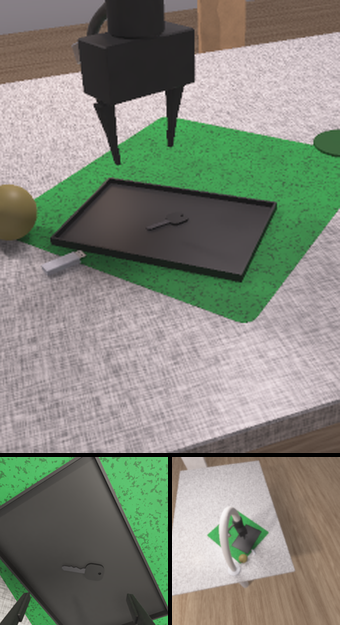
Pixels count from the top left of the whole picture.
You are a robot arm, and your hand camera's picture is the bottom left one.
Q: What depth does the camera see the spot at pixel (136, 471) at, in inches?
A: 6.4 in
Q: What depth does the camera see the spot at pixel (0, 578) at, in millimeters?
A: 220 mm
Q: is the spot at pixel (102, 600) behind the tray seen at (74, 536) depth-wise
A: yes
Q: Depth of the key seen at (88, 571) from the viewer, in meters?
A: 0.204 m
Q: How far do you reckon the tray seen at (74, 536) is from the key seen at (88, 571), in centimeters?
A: 4.8 cm
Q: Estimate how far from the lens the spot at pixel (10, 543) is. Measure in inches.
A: 7.6 in
